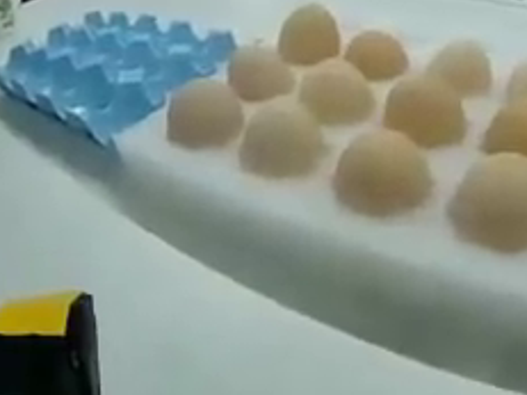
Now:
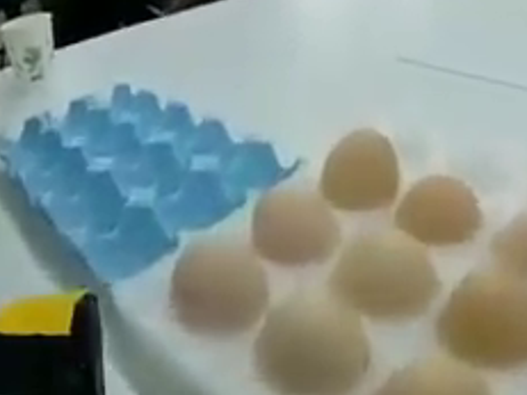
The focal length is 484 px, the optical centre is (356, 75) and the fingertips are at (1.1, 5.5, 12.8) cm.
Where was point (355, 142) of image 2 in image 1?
[302, 16]
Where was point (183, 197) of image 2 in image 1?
[164, 76]
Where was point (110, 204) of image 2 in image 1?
[101, 90]
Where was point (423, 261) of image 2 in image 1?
[365, 89]
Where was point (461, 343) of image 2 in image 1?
[402, 135]
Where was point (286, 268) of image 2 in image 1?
[256, 102]
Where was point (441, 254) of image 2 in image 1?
[380, 86]
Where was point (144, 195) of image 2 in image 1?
[133, 75]
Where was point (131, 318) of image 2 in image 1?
[133, 155]
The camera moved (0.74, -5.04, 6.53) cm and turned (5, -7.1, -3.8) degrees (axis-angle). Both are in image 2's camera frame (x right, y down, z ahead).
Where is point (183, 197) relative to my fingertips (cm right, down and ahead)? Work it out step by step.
In image 1: (164, 76)
Lens distortion: too large to triangulate
Depth by eye: about 25.8 cm
Right of the camera: about -9.8 cm
Down from the camera: about 6.9 cm
From the fingertips = (right, down, depth) - fingertips = (-9.8, 6.9, 25.8) - (1.1, 5.5, 12.8) = (-10.9, 1.4, 13.0) cm
If I closed now, would that point be between the fingertips? no
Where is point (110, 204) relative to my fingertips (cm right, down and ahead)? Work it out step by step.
In image 1: (101, 90)
Lens distortion: too large to triangulate
Depth by eye: about 25.7 cm
Right of the camera: about -14.8 cm
Down from the camera: about 7.7 cm
From the fingertips = (right, down, depth) - fingertips = (-14.8, 7.7, 25.7) - (1.1, 5.5, 12.8) = (-15.9, 2.2, 12.9) cm
If I closed now, would that point be between the fingertips? no
